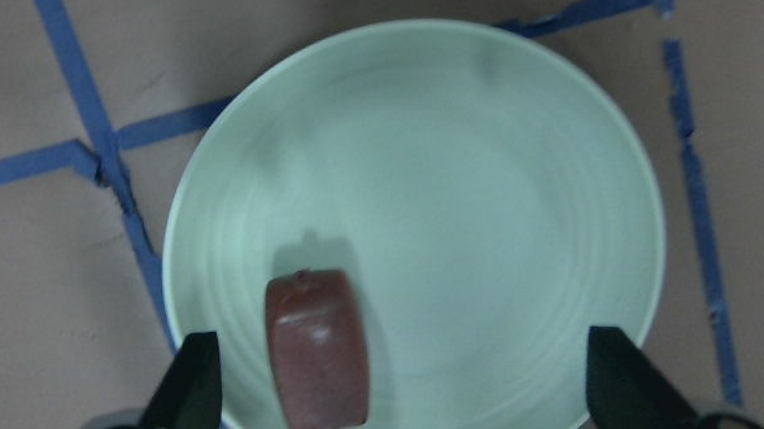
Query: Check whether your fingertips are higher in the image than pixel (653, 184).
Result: no
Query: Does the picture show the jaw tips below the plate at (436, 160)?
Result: yes
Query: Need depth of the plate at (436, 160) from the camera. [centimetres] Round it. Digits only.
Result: 25
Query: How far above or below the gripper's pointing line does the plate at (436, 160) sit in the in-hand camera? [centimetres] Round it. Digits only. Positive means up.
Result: 3
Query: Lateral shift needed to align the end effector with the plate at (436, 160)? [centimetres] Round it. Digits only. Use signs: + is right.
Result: 2
